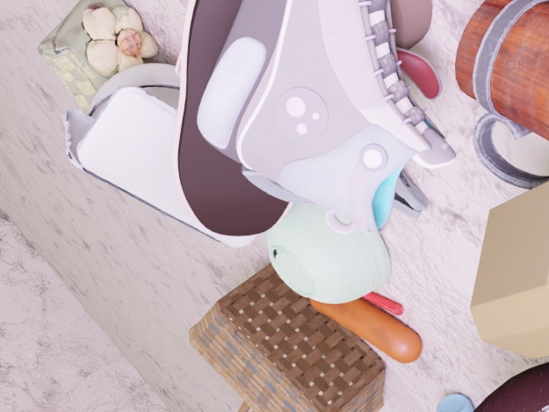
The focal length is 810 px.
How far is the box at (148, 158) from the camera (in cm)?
80.1
